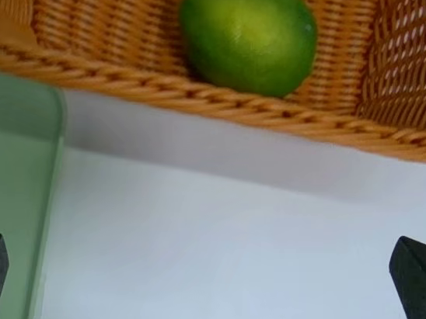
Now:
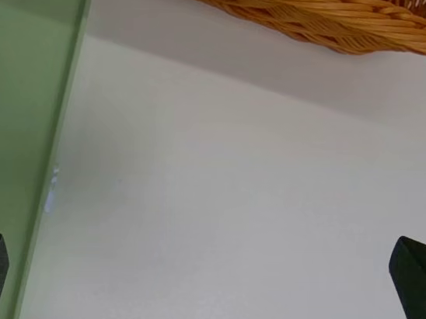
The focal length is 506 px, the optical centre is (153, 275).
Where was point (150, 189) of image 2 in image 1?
[136, 292]
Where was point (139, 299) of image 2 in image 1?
out of view
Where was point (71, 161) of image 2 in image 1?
[57, 270]
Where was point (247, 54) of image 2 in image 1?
[226, 149]
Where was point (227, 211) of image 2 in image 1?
[214, 306]
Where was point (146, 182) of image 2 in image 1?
[132, 284]
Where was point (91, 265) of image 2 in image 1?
out of view
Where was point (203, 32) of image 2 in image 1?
[181, 132]
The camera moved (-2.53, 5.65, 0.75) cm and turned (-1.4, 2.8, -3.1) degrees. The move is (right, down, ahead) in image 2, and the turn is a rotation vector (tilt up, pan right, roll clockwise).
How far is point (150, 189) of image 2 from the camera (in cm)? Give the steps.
Same point in image 1: (136, 292)
Lens distortion: small
Without the rotation = (136, 292) rotated by (1.4, -2.8, 3.1) degrees = (111, 278)
Parallax in y = 278 − 189 = 89 px
Pixels from centre = 278 − 275 = 3 px
Depth = (focal length × move down − pixels from centre × move ahead) / parallax = (506 × 5.65 − 3 × 0.75) / 89 = (2858.9 − 2.25) / 89 = 2856.65 / 89 = 32.1 cm
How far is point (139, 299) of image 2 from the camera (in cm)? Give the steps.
Same point in image 1: out of view, so can't triangulate
Depth by eye ≈ 31.9 cm
